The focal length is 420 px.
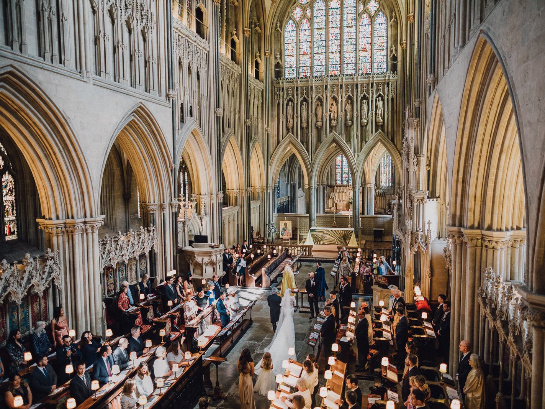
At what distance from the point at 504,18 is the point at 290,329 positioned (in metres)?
7.32

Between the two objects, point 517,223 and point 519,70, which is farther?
point 517,223

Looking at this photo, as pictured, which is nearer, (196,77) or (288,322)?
(288,322)

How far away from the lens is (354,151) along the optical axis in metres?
24.9

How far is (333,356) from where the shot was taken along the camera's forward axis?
30.0ft

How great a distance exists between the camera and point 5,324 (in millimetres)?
9431

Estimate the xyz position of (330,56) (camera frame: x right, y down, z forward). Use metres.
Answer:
(3.47, -8.84, 25.12)

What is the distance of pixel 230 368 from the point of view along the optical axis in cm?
939

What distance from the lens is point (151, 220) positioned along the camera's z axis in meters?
14.5

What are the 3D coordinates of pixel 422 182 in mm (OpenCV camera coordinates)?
(5053, -748, 14095)

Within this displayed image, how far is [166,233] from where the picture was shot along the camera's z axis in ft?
48.1

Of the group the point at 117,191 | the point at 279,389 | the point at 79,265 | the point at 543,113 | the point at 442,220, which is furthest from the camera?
the point at 117,191

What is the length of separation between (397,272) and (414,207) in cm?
523

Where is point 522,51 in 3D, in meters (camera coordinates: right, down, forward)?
(3.08, -1.88, 5.13)

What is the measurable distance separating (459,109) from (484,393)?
210 inches

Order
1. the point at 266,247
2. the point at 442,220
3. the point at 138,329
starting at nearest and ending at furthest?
1. the point at 138,329
2. the point at 442,220
3. the point at 266,247

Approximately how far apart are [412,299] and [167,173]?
9187mm

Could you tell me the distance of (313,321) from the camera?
40.6 ft

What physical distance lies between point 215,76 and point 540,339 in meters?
16.5

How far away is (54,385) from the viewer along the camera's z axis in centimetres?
738

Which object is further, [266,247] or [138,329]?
[266,247]

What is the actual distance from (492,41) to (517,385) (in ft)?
17.9

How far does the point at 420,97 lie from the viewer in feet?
51.6
